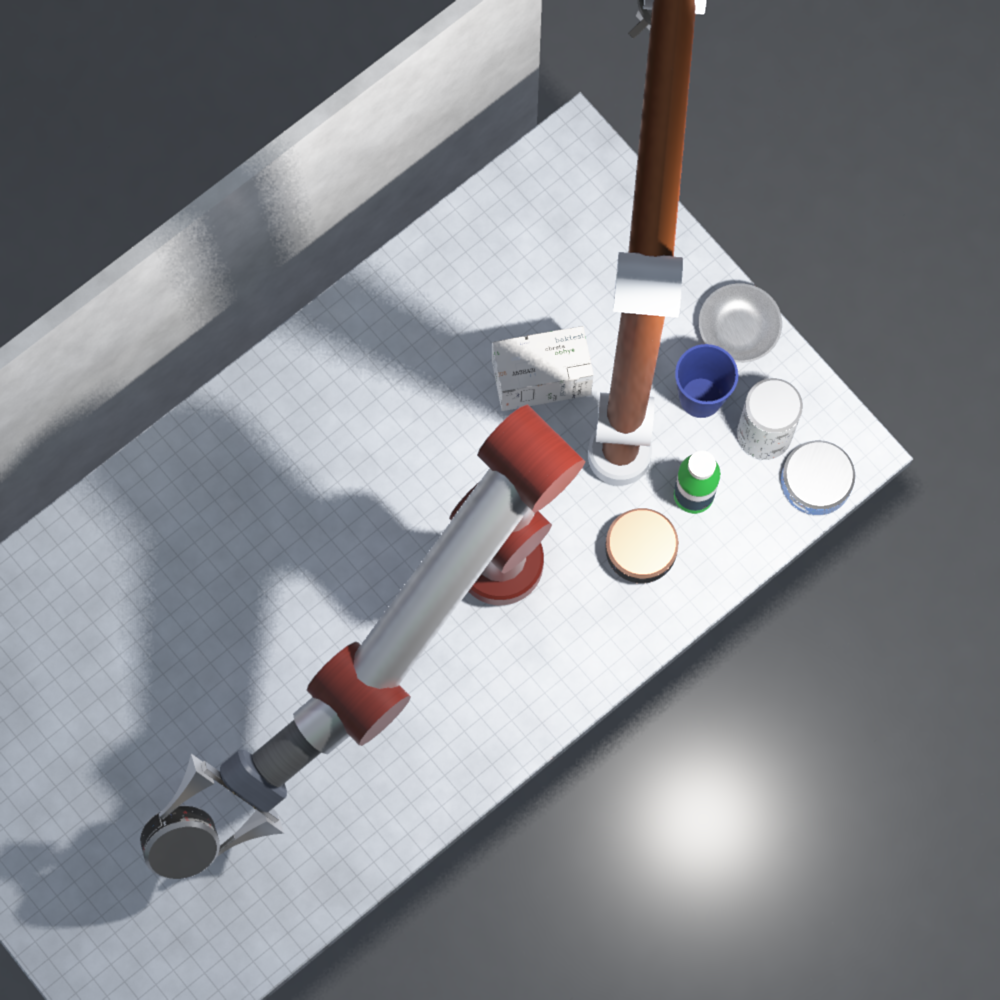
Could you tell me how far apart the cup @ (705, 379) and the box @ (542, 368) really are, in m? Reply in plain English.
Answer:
The distance is about 0.21 meters.
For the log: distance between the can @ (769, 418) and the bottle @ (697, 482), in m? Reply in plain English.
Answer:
I get 0.11 meters.
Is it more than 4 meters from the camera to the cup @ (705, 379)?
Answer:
No.
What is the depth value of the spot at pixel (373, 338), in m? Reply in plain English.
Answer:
It's about 3.29 meters away.
